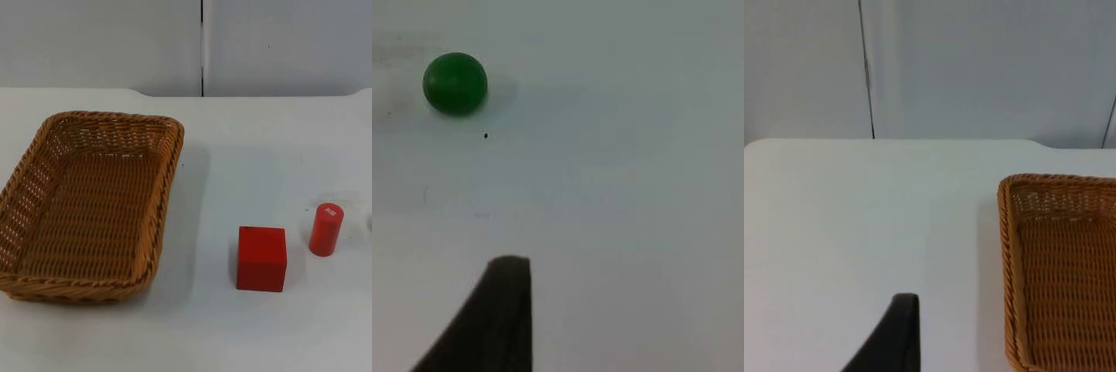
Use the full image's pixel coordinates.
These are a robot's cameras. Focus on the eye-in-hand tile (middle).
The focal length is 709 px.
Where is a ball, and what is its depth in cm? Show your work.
Location: (455, 84)
Endpoints: (422, 84), (488, 84)
Size in the image = 488 - 422 = 66 px
Physical size ≈ 4.4 cm
Depth = focal length · physical size / size in the image = 709 · 4.4 / 66 = 47.3 cm
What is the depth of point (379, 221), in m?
0.445
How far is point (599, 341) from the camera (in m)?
0.394
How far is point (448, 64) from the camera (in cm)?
48.0
